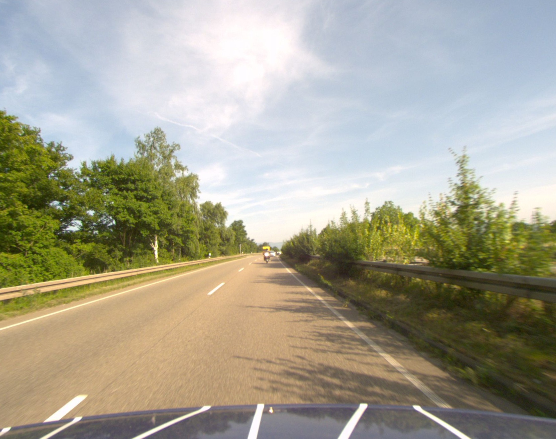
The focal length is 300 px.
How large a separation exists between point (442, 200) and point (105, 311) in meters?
9.37

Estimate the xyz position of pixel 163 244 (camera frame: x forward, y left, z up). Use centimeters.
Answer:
(3417, 1334, -289)

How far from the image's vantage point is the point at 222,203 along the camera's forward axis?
62696 mm

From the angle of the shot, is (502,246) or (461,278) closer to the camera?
(502,246)

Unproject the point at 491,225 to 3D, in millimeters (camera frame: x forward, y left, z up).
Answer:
(5731, -3818, -133)

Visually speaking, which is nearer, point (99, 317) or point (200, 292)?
point (99, 317)

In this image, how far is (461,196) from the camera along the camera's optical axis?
224 inches

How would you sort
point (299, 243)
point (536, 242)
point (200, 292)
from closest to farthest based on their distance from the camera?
point (536, 242), point (200, 292), point (299, 243)

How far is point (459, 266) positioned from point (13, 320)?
10.1 m

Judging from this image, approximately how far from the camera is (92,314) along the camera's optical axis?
8057 millimetres

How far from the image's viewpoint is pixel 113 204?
19.1 m

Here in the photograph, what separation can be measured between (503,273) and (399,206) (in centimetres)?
5759

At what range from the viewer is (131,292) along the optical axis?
12349 mm

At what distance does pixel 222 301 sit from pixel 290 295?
8.02 ft

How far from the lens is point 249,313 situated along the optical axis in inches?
306

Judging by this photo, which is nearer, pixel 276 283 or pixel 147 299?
pixel 147 299

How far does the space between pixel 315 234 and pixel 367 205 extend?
13.1 m

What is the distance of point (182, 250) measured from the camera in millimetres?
40292

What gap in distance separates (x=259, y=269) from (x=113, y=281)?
1299 centimetres

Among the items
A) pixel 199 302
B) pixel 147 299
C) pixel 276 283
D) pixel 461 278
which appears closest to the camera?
pixel 461 278

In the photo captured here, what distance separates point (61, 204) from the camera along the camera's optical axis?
1790 cm

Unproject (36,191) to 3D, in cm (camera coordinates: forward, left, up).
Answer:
(1496, 1228, 143)

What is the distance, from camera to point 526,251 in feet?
14.8
